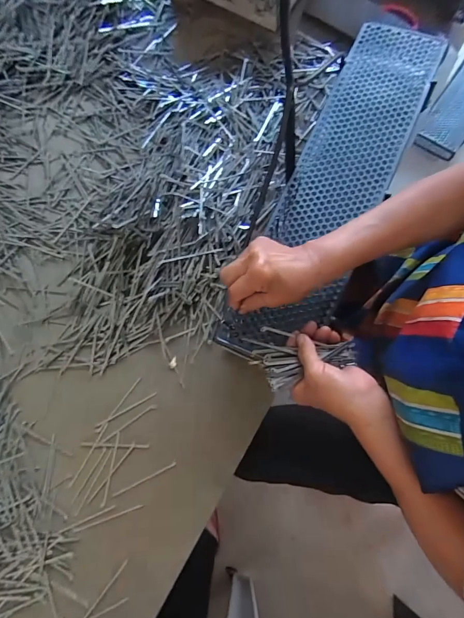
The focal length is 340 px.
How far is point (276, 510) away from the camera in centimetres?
104.6

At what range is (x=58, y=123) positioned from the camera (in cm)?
67.2

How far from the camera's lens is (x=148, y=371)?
0.569m

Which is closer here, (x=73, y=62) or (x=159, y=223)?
(x=159, y=223)

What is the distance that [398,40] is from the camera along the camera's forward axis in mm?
559

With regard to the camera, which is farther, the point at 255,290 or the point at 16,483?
the point at 16,483

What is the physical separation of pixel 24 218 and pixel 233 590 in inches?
40.32

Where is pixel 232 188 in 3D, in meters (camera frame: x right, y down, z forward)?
(0.001, -0.205, 0.583)

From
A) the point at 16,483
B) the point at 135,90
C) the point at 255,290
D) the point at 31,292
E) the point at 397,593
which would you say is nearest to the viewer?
the point at 255,290

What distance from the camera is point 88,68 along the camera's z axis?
69.2 cm

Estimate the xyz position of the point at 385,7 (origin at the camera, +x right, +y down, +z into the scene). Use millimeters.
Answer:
(306, -604, 689)

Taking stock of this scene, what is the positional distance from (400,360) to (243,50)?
0.654 m

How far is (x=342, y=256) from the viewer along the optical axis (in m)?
0.397

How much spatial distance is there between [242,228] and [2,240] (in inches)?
16.84

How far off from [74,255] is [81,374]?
21.0 centimetres

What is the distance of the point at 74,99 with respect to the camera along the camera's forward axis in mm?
682

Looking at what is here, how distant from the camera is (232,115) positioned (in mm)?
617

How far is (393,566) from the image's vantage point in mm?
964

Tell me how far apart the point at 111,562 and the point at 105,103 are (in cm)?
79.7

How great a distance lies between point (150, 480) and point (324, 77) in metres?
0.762

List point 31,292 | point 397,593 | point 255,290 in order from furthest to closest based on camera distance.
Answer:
point 397,593
point 31,292
point 255,290

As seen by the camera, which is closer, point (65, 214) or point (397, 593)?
point (65, 214)

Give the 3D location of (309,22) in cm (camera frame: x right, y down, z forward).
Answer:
(15.4, -57.2, 68.6)
